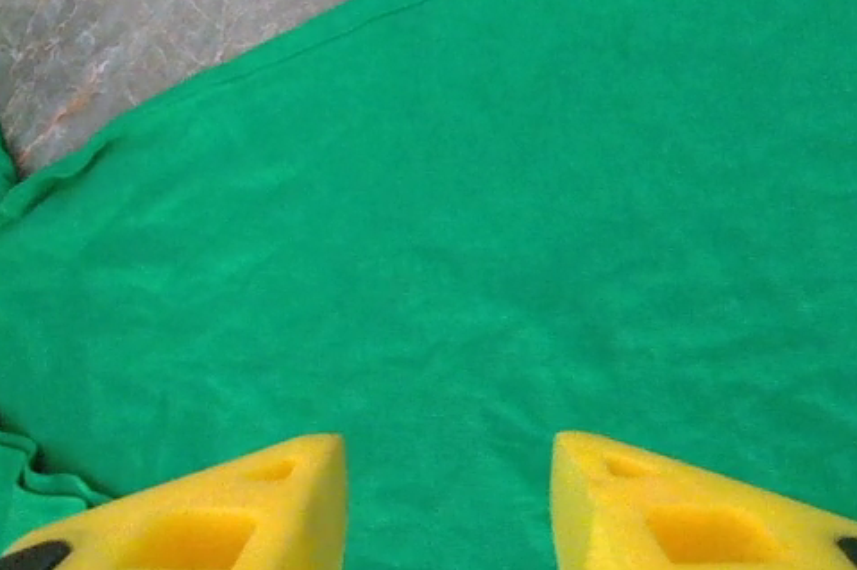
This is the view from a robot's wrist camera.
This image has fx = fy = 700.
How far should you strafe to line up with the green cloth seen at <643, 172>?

Right: 5.7cm

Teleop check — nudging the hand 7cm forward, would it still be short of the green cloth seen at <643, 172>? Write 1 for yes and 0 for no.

1

